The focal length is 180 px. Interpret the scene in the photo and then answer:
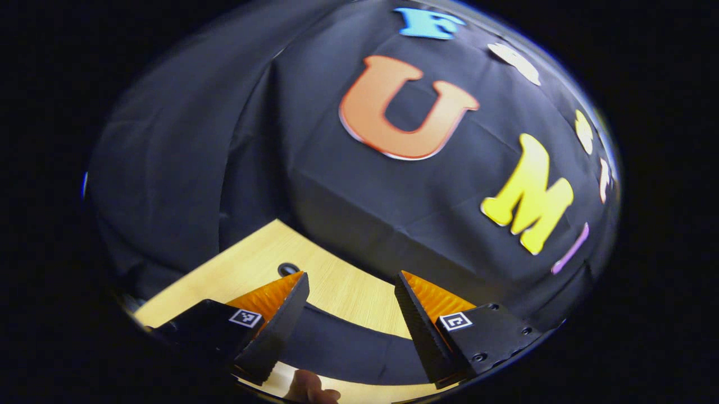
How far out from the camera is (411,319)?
0.090 meters

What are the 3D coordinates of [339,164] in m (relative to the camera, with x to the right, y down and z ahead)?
(-0.048, -0.113, 0.423)

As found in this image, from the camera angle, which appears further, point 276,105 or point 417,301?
point 276,105

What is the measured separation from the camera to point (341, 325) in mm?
301

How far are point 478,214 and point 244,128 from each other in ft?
2.392

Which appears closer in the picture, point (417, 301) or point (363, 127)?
point (417, 301)

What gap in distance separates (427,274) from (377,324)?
22.4 cm

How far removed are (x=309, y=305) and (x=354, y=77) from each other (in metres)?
0.616

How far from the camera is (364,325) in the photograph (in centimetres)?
32.9

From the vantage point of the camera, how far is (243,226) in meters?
0.608

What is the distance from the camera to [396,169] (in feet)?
1.310

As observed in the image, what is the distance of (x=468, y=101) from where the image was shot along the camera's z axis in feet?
1.009

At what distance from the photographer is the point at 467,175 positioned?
36.6cm

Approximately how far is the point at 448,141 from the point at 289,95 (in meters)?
0.433

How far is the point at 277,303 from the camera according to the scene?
0.086m

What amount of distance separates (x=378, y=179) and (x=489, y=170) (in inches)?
11.17

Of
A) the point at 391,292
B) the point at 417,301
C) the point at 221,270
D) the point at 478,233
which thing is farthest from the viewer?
the point at 391,292

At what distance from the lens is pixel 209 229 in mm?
531

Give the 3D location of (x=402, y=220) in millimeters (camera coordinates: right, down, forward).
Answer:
(107, 40, 432)

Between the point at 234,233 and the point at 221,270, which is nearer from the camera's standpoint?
the point at 221,270

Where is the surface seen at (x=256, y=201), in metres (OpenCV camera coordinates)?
(-0.347, -0.016, 0.541)

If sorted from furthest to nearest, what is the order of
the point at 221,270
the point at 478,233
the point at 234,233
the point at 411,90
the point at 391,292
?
the point at 234,233, the point at 391,292, the point at 478,233, the point at 411,90, the point at 221,270

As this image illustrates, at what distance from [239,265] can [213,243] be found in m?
0.445
